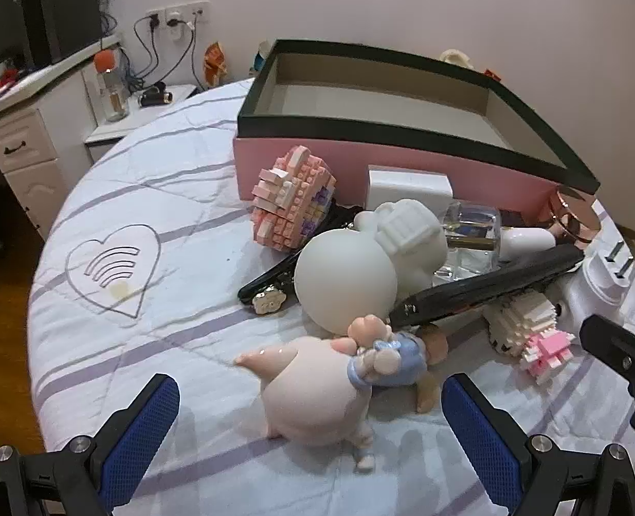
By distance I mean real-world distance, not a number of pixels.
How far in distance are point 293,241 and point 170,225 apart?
0.238 ft

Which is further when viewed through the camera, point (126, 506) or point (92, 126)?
point (92, 126)

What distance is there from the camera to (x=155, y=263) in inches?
5.71

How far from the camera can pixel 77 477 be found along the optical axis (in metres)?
0.043

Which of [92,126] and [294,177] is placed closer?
[294,177]

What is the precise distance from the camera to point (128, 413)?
0.235 feet

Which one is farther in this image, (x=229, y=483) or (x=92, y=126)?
(x=92, y=126)

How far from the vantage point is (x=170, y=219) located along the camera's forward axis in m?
0.166

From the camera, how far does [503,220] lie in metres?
0.195

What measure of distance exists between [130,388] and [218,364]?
0.131 feet

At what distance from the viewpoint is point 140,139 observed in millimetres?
226

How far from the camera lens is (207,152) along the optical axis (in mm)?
214

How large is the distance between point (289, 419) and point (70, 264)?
14.9cm

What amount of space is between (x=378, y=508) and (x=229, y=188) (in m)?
0.183

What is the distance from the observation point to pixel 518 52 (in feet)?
2.875

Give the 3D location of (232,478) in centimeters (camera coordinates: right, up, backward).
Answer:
(-3.0, -7.6, -8.8)

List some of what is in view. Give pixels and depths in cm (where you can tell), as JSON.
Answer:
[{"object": "white charger", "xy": [408, 186], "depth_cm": 16.4}, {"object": "glass bottle", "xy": [475, 235]}, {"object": "white round figurine", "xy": [357, 271], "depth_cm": 11.3}, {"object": "pink pig figurine", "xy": [315, 389], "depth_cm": 8.6}]

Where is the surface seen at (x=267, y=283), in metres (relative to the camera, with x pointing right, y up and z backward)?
(-0.022, -0.011, -0.138)
